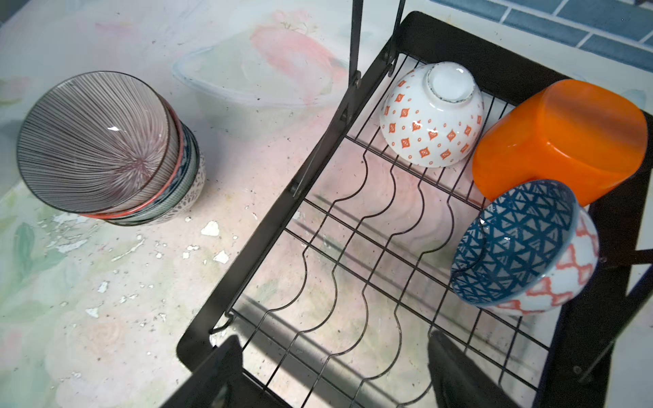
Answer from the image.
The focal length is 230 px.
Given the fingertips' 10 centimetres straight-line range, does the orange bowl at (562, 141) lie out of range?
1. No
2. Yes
2
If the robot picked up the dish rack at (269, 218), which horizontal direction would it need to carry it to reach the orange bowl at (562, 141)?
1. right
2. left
1
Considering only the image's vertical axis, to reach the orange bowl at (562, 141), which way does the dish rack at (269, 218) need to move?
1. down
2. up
2
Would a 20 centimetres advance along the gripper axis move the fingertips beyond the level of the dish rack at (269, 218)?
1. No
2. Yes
2
